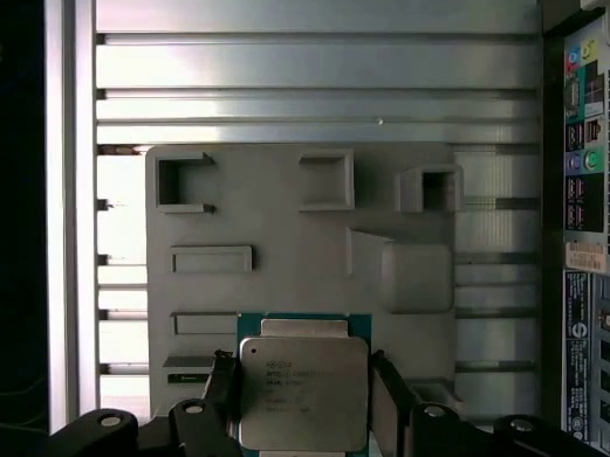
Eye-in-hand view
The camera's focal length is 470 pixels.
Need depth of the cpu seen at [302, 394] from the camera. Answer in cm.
15.2 centimeters

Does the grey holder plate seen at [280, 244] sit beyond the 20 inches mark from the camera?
no

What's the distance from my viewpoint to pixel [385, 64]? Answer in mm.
331 millimeters

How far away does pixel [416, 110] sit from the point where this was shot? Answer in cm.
33.4 centimeters

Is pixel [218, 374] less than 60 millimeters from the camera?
no

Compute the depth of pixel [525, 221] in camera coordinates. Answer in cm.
34.3 centimeters

